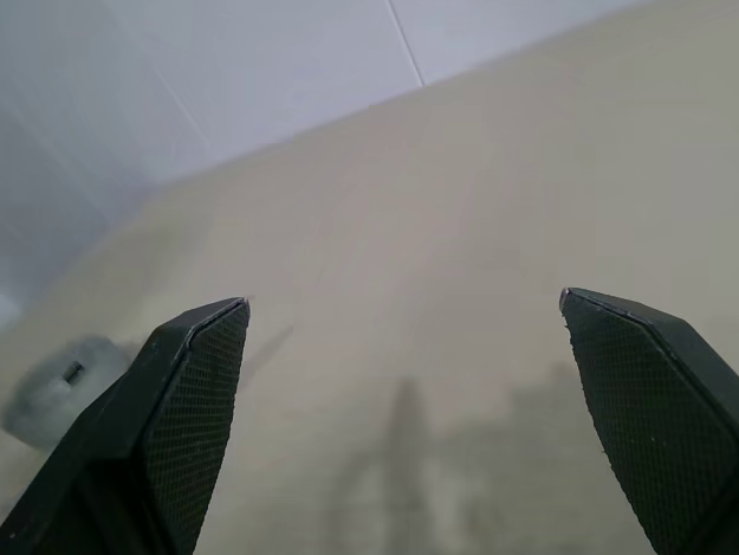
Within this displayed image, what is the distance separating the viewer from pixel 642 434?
0.07m

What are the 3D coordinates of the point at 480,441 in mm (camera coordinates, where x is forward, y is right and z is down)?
(191, 45, 67)

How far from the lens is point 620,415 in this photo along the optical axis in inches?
3.19

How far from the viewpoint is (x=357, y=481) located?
0.20 m

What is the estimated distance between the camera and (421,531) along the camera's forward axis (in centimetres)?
17.5

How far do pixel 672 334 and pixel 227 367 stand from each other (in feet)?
0.25

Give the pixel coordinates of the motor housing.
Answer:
[47, 392]

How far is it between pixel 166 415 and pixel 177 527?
0.02 metres

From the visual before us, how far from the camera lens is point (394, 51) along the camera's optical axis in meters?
0.60

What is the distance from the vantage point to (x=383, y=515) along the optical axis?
188 millimetres

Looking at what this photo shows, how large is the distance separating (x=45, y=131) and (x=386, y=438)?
937 mm

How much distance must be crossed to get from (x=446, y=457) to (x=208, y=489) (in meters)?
0.14

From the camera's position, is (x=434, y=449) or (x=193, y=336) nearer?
(x=193, y=336)

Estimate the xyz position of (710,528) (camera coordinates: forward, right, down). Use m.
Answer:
(0.061, 0.045, 0.033)

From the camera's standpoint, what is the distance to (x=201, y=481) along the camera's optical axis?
0.07m

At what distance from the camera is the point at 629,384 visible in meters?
0.08

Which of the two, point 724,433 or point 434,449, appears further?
point 434,449

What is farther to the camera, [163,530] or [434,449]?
[434,449]
